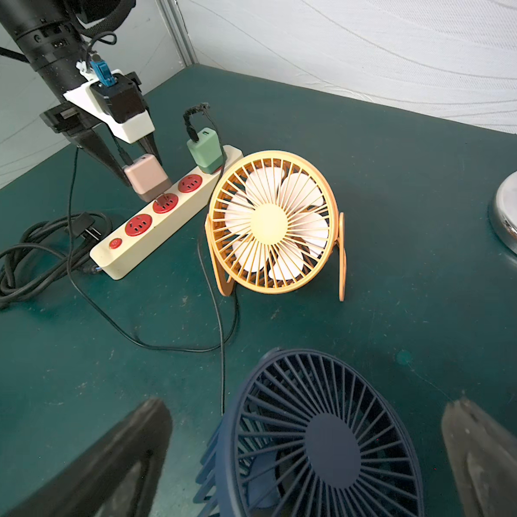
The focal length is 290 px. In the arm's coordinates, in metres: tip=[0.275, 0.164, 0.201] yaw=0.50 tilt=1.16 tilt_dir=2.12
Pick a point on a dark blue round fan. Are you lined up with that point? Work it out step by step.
Dark blue round fan: pixel (310, 449)
Where the gripper would land if lowered straight down: (317, 458)
Error right in the picture ≈ -0.005 m
Error up in the picture ≈ 0.004 m
Picture right, in the arm's axes = (cos(yaw), sin(yaw)) = (cos(0.50), sin(0.50)) = (0.878, 0.479)
Picture up, in the arm's axes = (-sin(yaw), cos(yaw)) = (-0.479, 0.878)
Move = error right * picture right + error up * picture up = -0.005 * (0.878, 0.479) + 0.004 * (-0.479, 0.878) = (-0.006, 0.001) m
Goal = tip + move = (0.275, 0.164) + (-0.006, 0.001) = (0.269, 0.165) m
Distance to move = sqrt((-0.006)^2 + 0.001^2) = 0.006 m
Lined up (within 0.02 m)? 0.006 < 0.02, so yes
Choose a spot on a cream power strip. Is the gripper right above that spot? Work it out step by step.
Cream power strip: pixel (138, 238)
Where the gripper would land if lowered straight down: (317, 458)
Error right in the picture ≈ -0.237 m
Error up in the picture ≈ 0.241 m
Picture right, in the arm's axes = (cos(yaw), sin(yaw)) = (cos(0.50), sin(0.50)) = (0.878, 0.479)
Picture up, in the arm's axes = (-sin(yaw), cos(yaw)) = (-0.479, 0.878)
Move = error right * picture right + error up * picture up = -0.237 * (0.878, 0.479) + 0.241 * (-0.479, 0.878) = (-0.324, 0.098) m
Goal = tip + move = (0.275, 0.164) + (-0.324, 0.098) = (-0.049, 0.262) m
Distance to move = sqrt((-0.324)^2 + 0.098^2) = 0.338 m
Lined up (within 0.02 m)? 0.338 >= 0.02, so no
